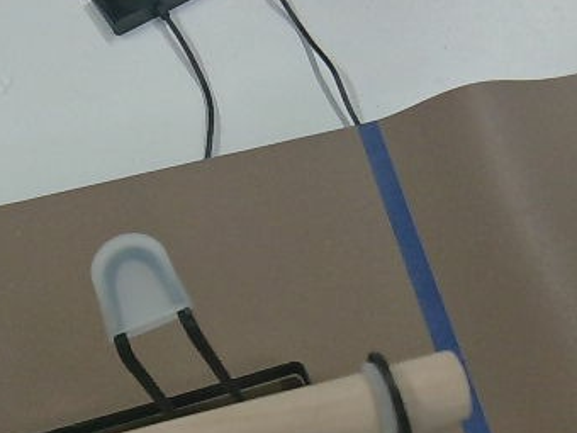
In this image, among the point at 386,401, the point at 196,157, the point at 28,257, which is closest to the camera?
the point at 386,401

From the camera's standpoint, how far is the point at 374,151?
39.2cm

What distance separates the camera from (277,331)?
13.74 inches

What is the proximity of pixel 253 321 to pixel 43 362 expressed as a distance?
9.7 centimetres

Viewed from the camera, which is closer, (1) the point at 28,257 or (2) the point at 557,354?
(2) the point at 557,354

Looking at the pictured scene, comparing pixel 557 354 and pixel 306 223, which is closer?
pixel 557 354

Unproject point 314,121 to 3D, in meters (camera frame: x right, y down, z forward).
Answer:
(0.017, -0.063, 0.535)

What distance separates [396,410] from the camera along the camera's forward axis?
0.15 metres

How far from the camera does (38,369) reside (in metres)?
0.34

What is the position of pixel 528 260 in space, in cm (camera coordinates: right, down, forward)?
(10.7, 2.0, 36.2)

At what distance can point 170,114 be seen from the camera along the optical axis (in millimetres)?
537

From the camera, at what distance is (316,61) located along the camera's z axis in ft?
1.83

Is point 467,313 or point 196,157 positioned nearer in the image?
point 467,313

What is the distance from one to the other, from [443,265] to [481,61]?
241 millimetres

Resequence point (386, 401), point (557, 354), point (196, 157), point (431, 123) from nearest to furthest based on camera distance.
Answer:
point (386, 401)
point (557, 354)
point (431, 123)
point (196, 157)

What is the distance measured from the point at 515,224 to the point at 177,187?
0.523ft

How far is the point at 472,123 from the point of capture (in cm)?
39.3

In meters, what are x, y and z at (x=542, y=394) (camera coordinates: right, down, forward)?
(0.105, 0.074, 0.332)

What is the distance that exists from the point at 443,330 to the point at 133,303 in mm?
199

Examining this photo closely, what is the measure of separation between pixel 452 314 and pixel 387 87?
0.24 metres

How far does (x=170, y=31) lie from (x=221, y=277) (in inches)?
10.64

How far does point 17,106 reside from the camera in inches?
21.35

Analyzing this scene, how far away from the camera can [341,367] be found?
340 mm
